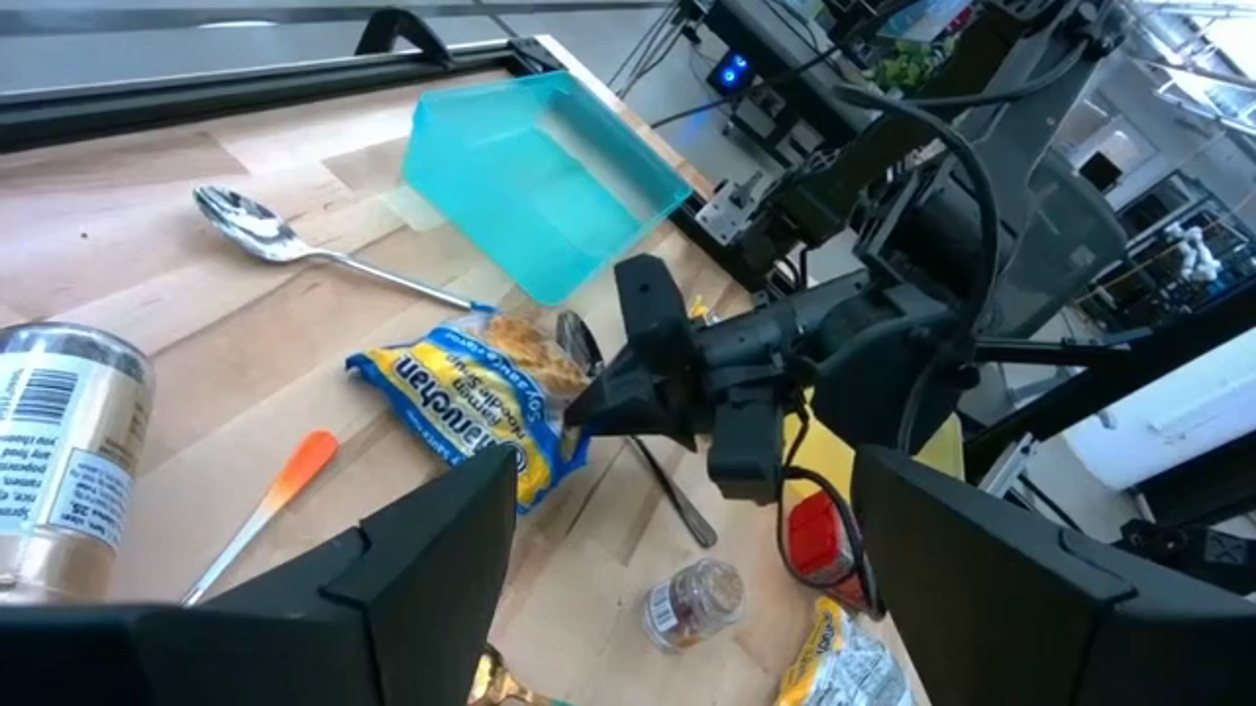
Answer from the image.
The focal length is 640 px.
When the small can @ (75, 373) and the packet @ (481, 383) are compared by distance to the camera, the closer is the small can.
The scene depth at the orange-handled utensil @ (320, 444) is 13 inches.
A straight line from the small can @ (75, 373) to the packet @ (481, 383) would be 7 inches long.
